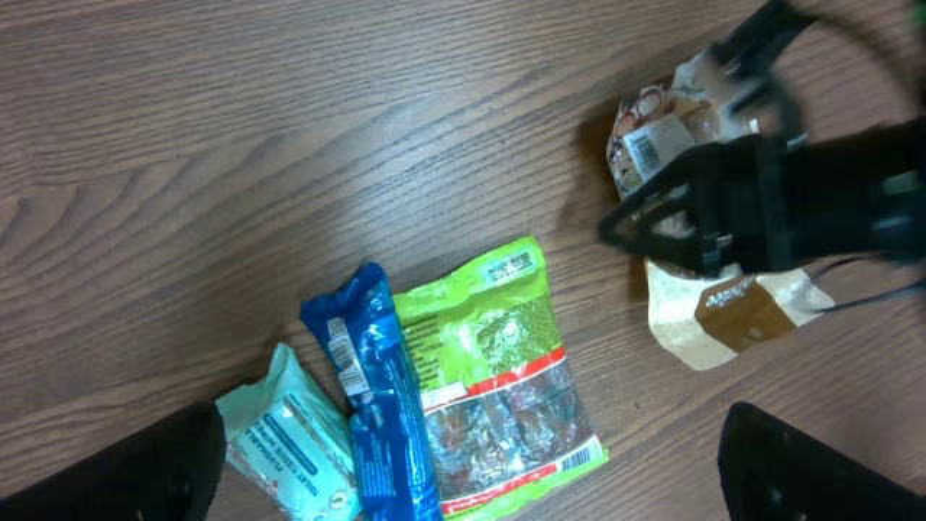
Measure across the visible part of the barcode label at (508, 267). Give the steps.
Real size ≈ 3.4 cm
Edge pixels: (485, 277), (529, 259)
Size in the image = √((529 - 485)² + (277 - 259)²) = 48 px
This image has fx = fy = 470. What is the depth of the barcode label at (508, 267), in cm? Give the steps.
Distance = focal length × real size / size in the image = 470 × 3.4 / 48 = 33.3 cm
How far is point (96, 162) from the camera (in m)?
0.274
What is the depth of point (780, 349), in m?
0.405
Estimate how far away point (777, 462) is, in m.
0.071
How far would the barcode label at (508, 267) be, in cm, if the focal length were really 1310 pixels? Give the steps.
Distance = focal length × real size / size in the image = 1310 × 3.4 / 48 = 92.8 cm
